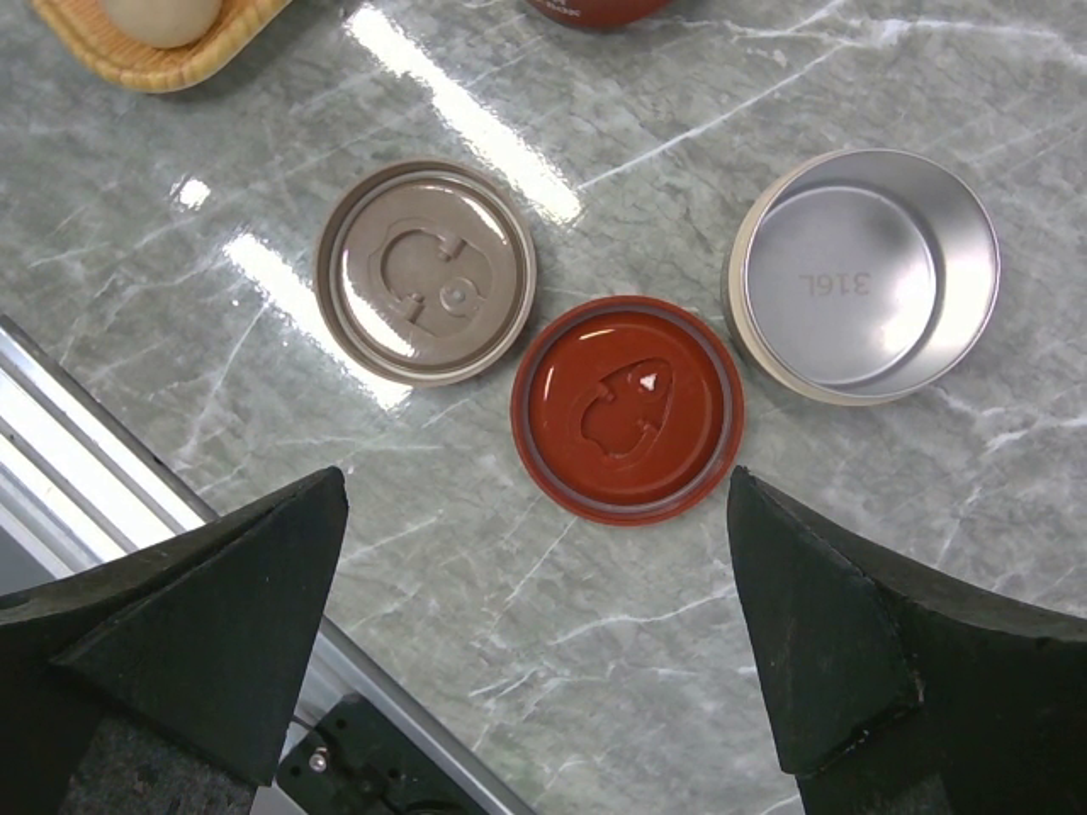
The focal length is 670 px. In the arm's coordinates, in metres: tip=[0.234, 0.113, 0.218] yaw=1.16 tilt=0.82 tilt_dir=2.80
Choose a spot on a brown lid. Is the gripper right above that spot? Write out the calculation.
Brown lid: at (425, 281)
Going straight down, the gripper lands at: (582, 418)
Error right in the picture ≈ -0.084 m
Error up in the picture ≈ 0.073 m
Picture right, in the arm's axes = (cos(yaw), sin(yaw)) = (cos(1.16), sin(1.16)) = (0.399, 0.917)
Picture up, in the arm's axes = (-sin(yaw), cos(yaw)) = (-0.917, 0.399)
Move = error right · picture right + error up · picture up = -0.084 · (0.399, 0.917) + 0.073 · (-0.917, 0.399) = (-0.100, -0.048) m
Target = tip + move = (0.234, 0.113) + (-0.100, -0.048) = (0.134, 0.065) m
Length of the move = √((-0.100)² + (-0.048)²) = 0.111 m
Lined up (within 0.02 m)? 0.111 ≥ 0.02, so no
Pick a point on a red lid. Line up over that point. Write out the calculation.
Red lid: at (629, 391)
Going straight down, the gripper lands at: (582, 418)
Error right in the picture ≈ 0.024 m
Error up in the picture ≈ 0.014 m
Picture right, in the arm's axes = (cos(yaw), sin(yaw)) = (cos(1.16), sin(1.16)) = (0.399, 0.917)
Picture up, in the arm's axes = (-sin(yaw), cos(yaw)) = (-0.917, 0.399)
Move = error right · picture right + error up · picture up = 0.024 · (0.399, 0.917) + 0.014 · (-0.917, 0.399) = (-0.003, 0.028) m
Target = tip + move = (0.234, 0.113) + (-0.003, 0.028) = (0.231, 0.141) m
Length of the move = √((-0.003)² + 0.028²) = 0.028 m
Lined up before moving (within 0.02 m)? 0.028 ≥ 0.02, so no
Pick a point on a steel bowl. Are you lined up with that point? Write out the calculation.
Steel bowl: at (861, 279)
Going straight down, the gripper lands at: (582, 418)
Error right in the picture ≈ 0.141 m
Error up in the picture ≈ 0.070 m
Picture right, in the arm's axes = (cos(yaw), sin(yaw)) = (cos(1.16), sin(1.16)) = (0.399, 0.917)
Picture up, in the arm's axes = (-sin(yaw), cos(yaw)) = (-0.917, 0.399)
Move = error right · picture right + error up · picture up = 0.141 · (0.399, 0.917) + 0.070 · (-0.917, 0.399) = (-0.008, 0.157) m
Target = tip + move = (0.234, 0.113) + (-0.008, 0.157) = (0.226, 0.270) m
Length of the move = √((-0.008)² + 0.157²) = 0.157 m
Lined up (within 0.02 m)? 0.157 ≥ 0.02, so no
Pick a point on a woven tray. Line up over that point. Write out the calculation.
Woven tray: at (138, 67)
Going straight down, the gripper lands at: (582, 418)
Error right in the picture ≈ -0.229 m
Error up in the picture ≈ 0.183 m
Picture right, in the arm's axes = (cos(yaw), sin(yaw)) = (cos(1.16), sin(1.16)) = (0.399, 0.917)
Picture up, in the arm's axes = (-sin(yaw), cos(yaw)) = (-0.917, 0.399)
Move = error right · picture right + error up · picture up = -0.229 · (0.399, 0.917) + 0.183 · (-0.917, 0.399) = (-0.259, -0.137) m
Target = tip + move = (0.234, 0.113) + (-0.259, -0.137) = (-0.025, -0.024) m
Length of the move = √((-0.259)² + (-0.137)²) = 0.293 m
Lined up before moving (within 0.02 m)? 0.293 ≥ 0.02, so no
